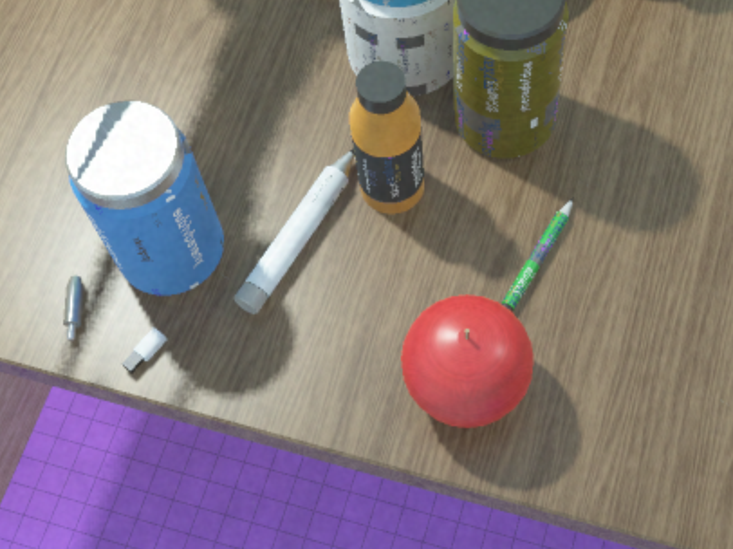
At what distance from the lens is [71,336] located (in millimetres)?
799

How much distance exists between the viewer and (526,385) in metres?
0.72

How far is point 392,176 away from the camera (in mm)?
784

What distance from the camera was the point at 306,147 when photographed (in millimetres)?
859

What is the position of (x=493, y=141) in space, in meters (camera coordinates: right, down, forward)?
(0.086, -0.090, 0.819)

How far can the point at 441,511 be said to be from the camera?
1.57 meters

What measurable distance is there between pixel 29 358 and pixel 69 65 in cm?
23.4

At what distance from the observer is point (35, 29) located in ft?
3.02

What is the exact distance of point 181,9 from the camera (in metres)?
0.92

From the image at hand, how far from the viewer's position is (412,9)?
2.561ft

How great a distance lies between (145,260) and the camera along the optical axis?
76.3cm

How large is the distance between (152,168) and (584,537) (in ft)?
3.31

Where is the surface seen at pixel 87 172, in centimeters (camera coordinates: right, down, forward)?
(-16.2, -5.9, 70.6)

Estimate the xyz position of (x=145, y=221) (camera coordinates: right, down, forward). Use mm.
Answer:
(-131, -32, 719)

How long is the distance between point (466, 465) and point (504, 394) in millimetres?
65
